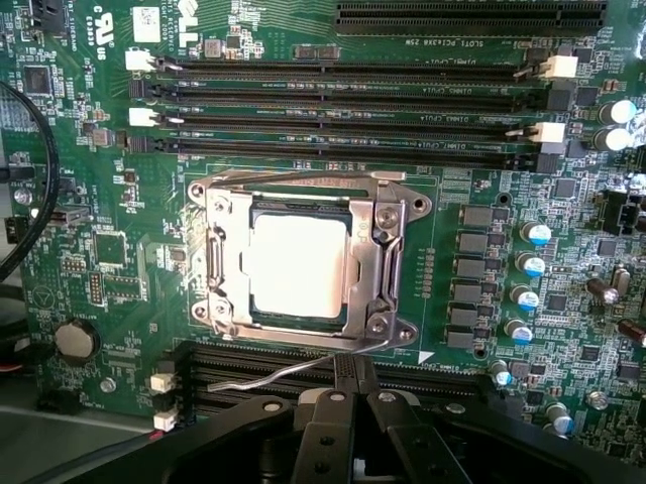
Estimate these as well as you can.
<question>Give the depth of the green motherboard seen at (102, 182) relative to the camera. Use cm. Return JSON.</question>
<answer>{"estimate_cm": 17.8}</answer>
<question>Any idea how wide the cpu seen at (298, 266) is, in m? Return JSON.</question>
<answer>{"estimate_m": 0.042}</answer>
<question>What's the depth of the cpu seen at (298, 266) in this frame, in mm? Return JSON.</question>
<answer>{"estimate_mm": 165}</answer>
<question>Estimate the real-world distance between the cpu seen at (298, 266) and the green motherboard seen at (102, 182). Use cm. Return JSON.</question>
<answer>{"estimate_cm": 9.8}</answer>
